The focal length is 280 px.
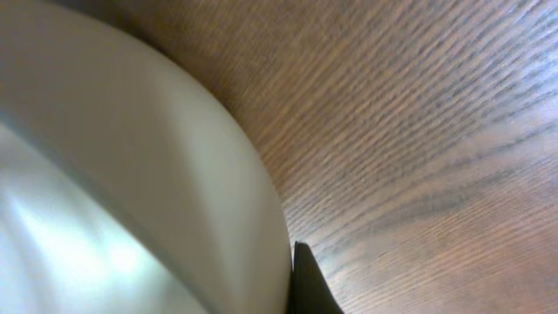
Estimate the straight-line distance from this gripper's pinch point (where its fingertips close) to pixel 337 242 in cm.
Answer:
4.3

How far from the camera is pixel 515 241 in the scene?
4.25 inches

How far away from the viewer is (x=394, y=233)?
11.8cm

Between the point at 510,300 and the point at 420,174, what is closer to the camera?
the point at 420,174

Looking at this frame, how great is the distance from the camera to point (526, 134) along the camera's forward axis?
8.8 cm

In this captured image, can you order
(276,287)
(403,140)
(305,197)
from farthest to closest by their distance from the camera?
(305,197) → (403,140) → (276,287)

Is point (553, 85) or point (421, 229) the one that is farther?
point (421, 229)

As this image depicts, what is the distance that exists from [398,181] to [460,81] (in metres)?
0.04

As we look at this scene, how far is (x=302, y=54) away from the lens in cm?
9.0

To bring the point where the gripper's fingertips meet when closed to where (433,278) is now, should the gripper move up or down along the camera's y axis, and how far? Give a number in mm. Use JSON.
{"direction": "down", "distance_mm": 20}

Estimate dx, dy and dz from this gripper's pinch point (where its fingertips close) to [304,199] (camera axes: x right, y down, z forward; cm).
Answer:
(1.2, -1.7, 2.4)

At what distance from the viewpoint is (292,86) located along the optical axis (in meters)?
0.10

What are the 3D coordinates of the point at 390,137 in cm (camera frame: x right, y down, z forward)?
(3.9, -0.6, 9.8)

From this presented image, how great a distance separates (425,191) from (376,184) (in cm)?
1.8

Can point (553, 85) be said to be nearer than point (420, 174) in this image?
Yes

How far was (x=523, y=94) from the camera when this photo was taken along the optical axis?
83 millimetres

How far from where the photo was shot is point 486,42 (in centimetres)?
7.8

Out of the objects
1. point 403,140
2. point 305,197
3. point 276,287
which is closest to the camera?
point 276,287

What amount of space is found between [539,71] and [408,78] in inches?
1.35

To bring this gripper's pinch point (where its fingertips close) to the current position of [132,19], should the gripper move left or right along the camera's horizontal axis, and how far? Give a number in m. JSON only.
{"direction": "left", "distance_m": 0.049}

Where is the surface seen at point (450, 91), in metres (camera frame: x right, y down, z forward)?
(0.054, -0.020, 0.086)

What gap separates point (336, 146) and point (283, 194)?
3.2 centimetres

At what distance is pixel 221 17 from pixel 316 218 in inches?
3.38

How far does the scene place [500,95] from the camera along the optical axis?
0.08m

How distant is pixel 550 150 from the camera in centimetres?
8.9

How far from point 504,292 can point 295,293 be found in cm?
11.3

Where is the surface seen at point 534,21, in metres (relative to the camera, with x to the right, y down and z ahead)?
(0.068, -0.035, 0.074)
